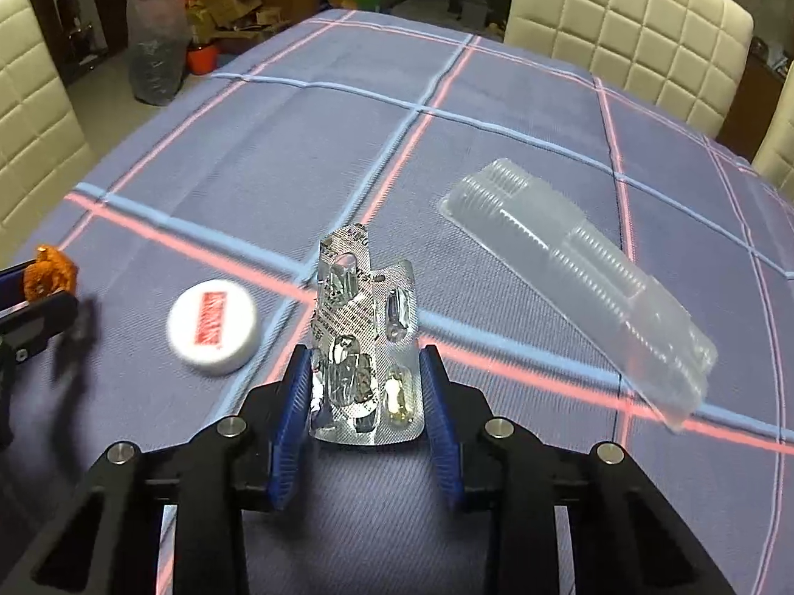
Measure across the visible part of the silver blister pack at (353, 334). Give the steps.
Physical span ≈ 3.4 cm
Endpoints: (312, 334), (417, 334)
Apparent span = 417 - 312 = 105 px
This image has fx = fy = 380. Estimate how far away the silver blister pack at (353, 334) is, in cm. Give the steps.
Distance from the camera = focal length * physical span / apparent span = 380 * 3.4 / 105 = 12.3 cm
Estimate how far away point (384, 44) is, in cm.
32.8
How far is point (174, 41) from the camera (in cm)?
162.3
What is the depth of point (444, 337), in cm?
15.0
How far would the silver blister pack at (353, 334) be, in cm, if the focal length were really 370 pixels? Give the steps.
Distance from the camera = focal length * physical span / apparent span = 370 * 3.4 / 105 = 12.0 cm
